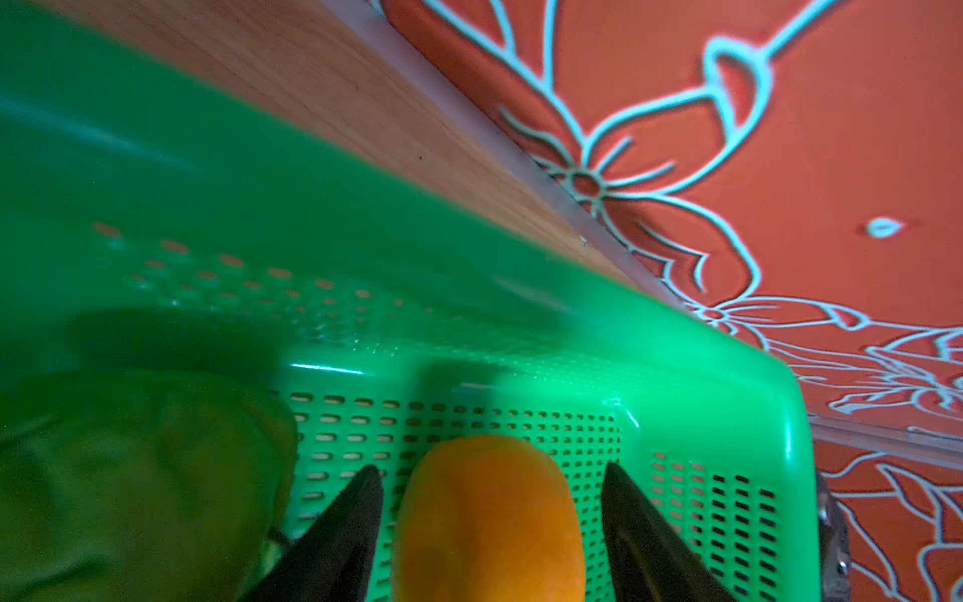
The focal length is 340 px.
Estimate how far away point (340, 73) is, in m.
0.14
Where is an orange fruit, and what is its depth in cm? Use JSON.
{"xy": [489, 530], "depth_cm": 10.3}
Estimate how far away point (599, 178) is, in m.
0.24
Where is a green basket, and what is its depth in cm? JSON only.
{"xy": [185, 218], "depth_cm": 4.8}
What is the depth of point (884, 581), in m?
0.50
